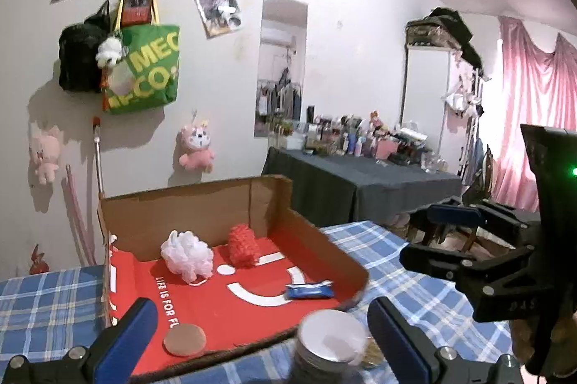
The real-world width of the red puff at (x=244, y=250) is close to 2.1 inches.
The real-world length of the red puff at (x=244, y=250) comes to approximately 3.2 inches.
Measured in 3D, the distance from the cardboard box at (x=142, y=220) to the red puff at (x=244, y=250) is 7.5 inches.
The camera is separated from the cardboard box at (x=142, y=220) by 16.3 inches.
